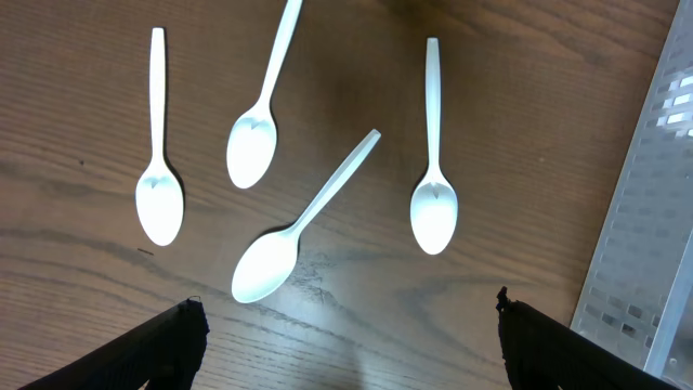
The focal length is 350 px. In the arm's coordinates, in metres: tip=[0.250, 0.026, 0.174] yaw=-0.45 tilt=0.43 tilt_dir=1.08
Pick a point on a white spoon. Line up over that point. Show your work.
White spoon: pixel (434, 198)
Going straight down, the gripper lands at: (342, 231)
Gap right in the picture ≈ 0.073 m
Gap up in the picture ≈ 0.028 m
Picture right, in the arm's axes = (cos(yaw), sin(yaw)) = (cos(-0.45), sin(-0.45)) = (0.900, -0.435)
Picture up, in the arm's axes = (-sin(yaw), cos(yaw)) = (0.435, 0.900)
Move = gap right * picture right + gap up * picture up = 0.073 * (0.900, -0.435) + 0.028 * (0.435, 0.900) = (0.078, -0.007) m
Target = tip + move = (0.250, 0.026) + (0.078, -0.007) = (0.328, 0.019) m
Length of the move = sqrt(0.078^2 + (-0.007)^2) = 0.078 m
Lined up already (within 0.02 m)? 0.078 >= 0.02, so no
